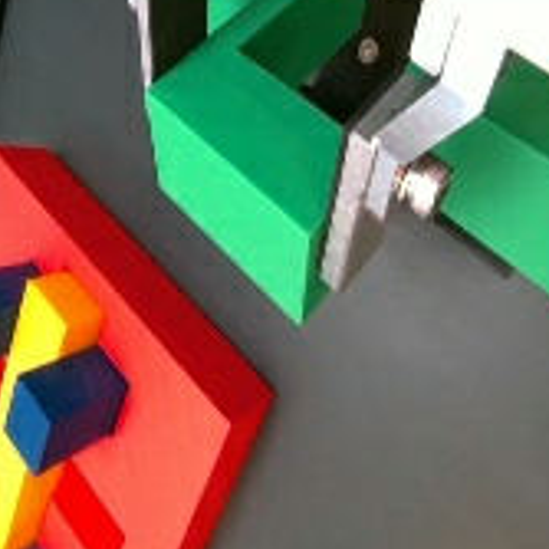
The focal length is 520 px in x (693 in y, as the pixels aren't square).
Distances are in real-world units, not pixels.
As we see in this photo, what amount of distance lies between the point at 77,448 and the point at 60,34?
237 millimetres

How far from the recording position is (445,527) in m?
0.276

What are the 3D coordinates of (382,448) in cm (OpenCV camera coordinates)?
(5.8, 7.1, 28.8)

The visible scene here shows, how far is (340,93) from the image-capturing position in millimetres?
275

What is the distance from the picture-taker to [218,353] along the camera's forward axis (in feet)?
1.012

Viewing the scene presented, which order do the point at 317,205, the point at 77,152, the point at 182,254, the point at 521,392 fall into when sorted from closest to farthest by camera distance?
the point at 317,205 → the point at 521,392 → the point at 182,254 → the point at 77,152

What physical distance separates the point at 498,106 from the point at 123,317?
8.51 inches

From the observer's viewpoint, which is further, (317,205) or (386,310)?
(386,310)

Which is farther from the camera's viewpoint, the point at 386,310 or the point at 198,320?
the point at 198,320

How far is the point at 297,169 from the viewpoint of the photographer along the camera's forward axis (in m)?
0.139

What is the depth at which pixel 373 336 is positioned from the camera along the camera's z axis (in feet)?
0.938

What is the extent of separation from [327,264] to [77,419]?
0.623 feet

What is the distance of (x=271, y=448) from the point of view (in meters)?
0.320

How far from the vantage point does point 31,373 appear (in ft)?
0.869

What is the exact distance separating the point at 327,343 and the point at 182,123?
0.173 meters

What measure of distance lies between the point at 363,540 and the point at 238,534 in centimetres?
8.4

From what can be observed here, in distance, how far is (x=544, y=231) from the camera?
0.505ft

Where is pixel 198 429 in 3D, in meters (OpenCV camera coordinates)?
(-0.041, 0.063, 0.277)

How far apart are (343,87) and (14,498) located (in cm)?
27.5

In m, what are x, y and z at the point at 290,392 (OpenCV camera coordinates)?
(0.009, 0.053, 0.311)

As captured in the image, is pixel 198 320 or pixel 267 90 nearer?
pixel 267 90

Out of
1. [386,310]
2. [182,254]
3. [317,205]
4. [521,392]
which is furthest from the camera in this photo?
[182,254]

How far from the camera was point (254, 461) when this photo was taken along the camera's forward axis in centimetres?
32.6
